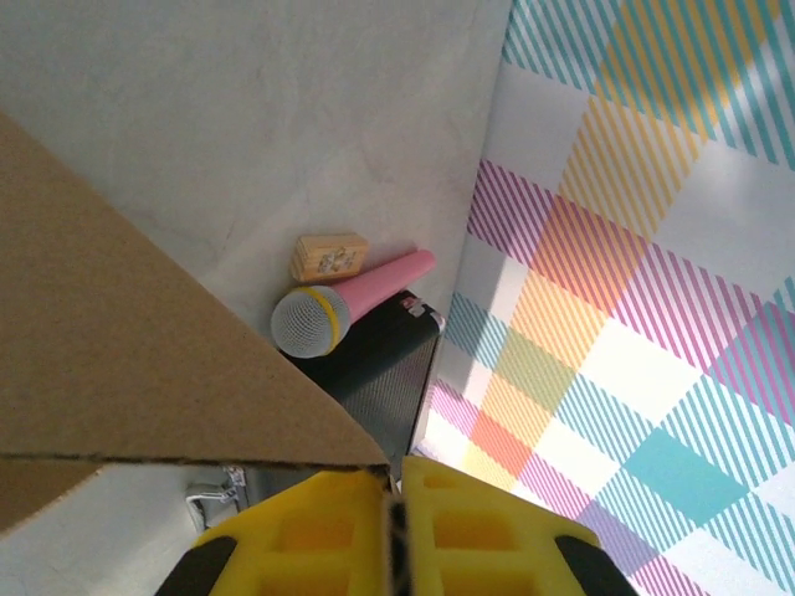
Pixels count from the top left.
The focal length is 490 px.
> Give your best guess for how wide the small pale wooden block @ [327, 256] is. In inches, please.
1.4 inches.
